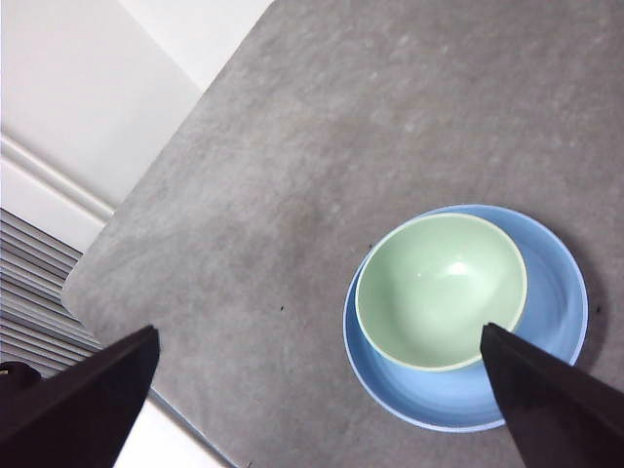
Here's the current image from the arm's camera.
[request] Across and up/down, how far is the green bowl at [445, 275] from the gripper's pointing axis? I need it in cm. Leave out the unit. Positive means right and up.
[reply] (11.6, -11.3)
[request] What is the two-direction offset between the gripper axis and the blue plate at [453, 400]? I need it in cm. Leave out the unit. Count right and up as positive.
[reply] (10.6, -17.9)
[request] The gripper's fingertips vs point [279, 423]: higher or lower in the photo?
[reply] higher
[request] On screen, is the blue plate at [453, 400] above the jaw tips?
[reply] no
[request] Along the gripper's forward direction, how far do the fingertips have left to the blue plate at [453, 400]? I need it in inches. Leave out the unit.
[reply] 6.8
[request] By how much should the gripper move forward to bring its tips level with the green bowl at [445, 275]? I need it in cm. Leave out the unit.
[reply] 26.2
